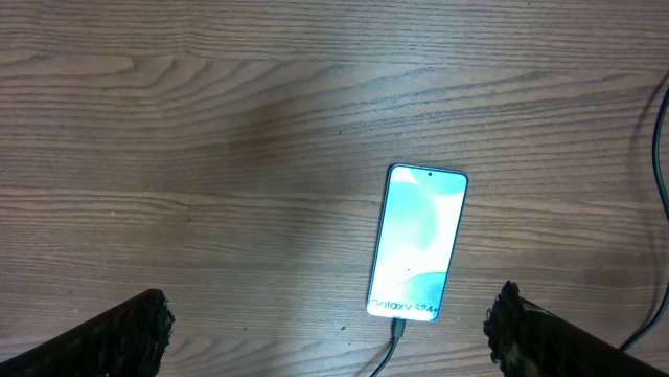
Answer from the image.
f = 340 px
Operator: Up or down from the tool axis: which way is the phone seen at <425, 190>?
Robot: To aim directly at the phone seen at <425, 190>, the end effector must shift, in its own frame, down.
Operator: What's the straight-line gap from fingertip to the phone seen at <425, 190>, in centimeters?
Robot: The fingertips are 24.2 cm from the phone seen at <425, 190>.
